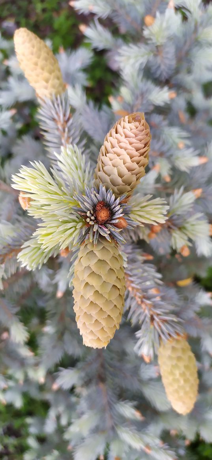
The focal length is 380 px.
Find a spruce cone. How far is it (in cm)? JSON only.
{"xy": [99, 291], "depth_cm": 24.5}
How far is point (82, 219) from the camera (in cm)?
26.5
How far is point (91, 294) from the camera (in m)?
0.245
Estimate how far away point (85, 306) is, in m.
0.247
